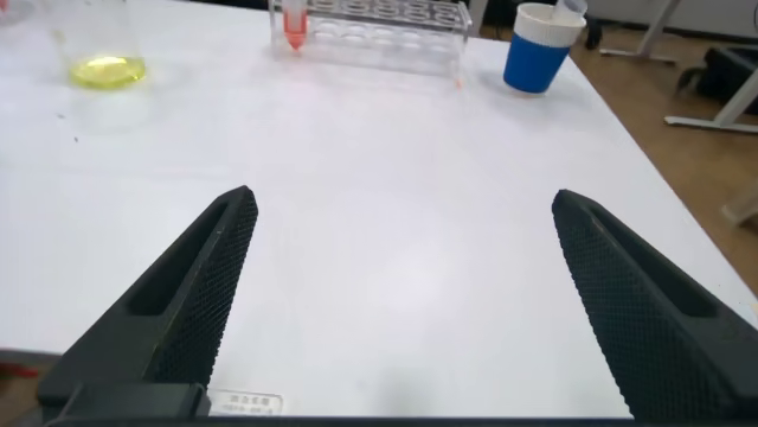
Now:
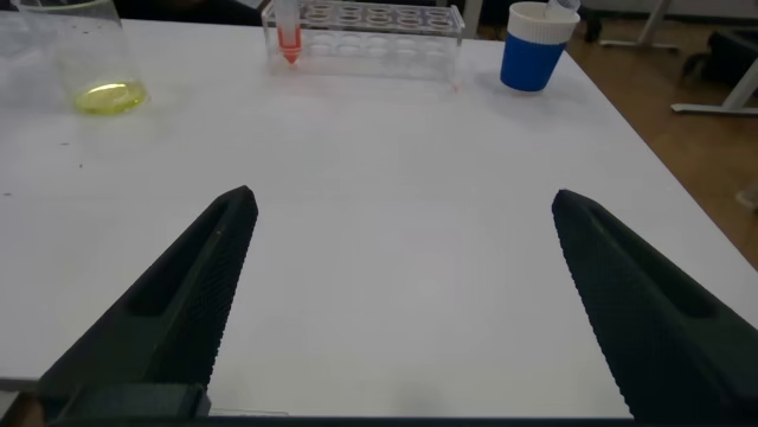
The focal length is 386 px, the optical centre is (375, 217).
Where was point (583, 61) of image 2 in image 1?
[583, 67]
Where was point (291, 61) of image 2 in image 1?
[296, 47]
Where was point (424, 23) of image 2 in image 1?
[431, 17]
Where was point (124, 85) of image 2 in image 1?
[124, 61]
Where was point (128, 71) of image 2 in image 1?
[129, 47]
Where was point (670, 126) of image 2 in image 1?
[663, 137]
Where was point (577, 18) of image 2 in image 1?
[583, 22]
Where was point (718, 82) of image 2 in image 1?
[711, 97]
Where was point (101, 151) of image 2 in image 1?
[98, 126]
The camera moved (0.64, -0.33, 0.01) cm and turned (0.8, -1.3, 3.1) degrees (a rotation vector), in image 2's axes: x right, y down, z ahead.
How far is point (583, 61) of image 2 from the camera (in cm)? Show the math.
Match in image 1: (583, 67)
Lens distortion: small
With the camera's turn undone = (583, 67) rotated by (-0.8, 1.3, -3.1) degrees = (585, 60)
Shift in x = 585 − 583 = 2 px, too small to triangulate
Depth by eye ≈ 243.2 cm
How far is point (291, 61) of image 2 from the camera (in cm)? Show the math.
Match in image 1: (296, 47)
Lens distortion: small
With the camera's turn undone = (296, 47) rotated by (-0.8, 1.3, -3.1) degrees = (297, 58)
Shift in x = 297 − 291 = 6 px, too small to triangulate
Depth by eye ≈ 49.5 cm
